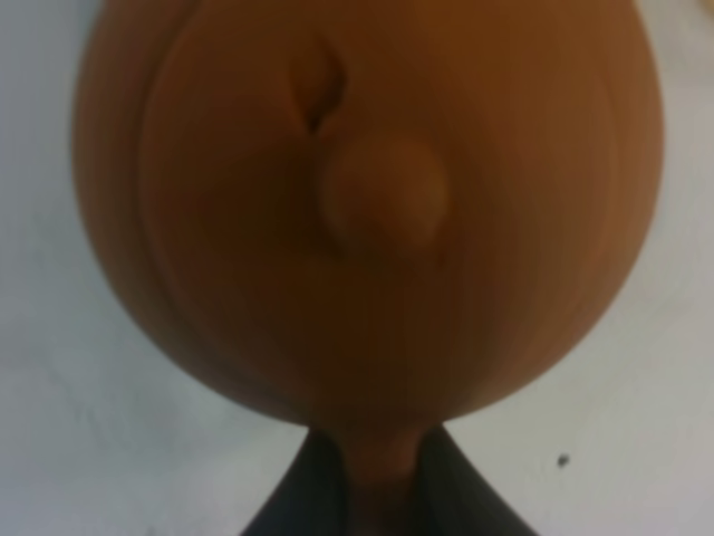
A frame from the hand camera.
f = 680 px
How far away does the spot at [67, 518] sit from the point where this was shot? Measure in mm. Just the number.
195
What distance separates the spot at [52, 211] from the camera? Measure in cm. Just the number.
17.1
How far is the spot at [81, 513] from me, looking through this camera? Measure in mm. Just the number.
195
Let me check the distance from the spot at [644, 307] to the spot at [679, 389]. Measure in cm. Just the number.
2.5
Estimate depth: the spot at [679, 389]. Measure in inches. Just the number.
7.1
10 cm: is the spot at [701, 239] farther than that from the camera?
yes
